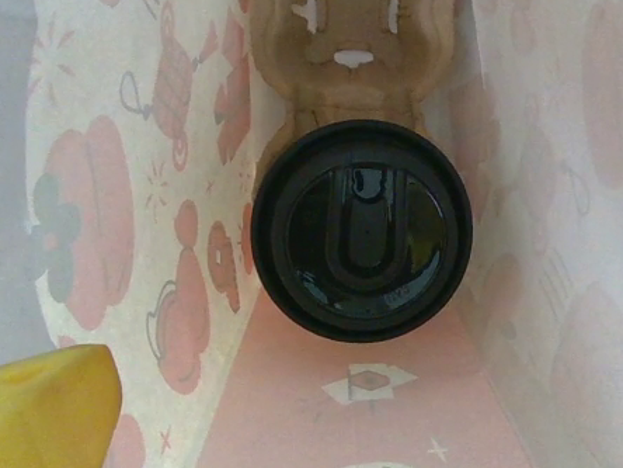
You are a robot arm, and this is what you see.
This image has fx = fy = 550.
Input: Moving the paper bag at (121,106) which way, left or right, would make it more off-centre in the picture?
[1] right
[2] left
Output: 2
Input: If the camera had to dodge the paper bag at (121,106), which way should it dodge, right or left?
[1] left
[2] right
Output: 2
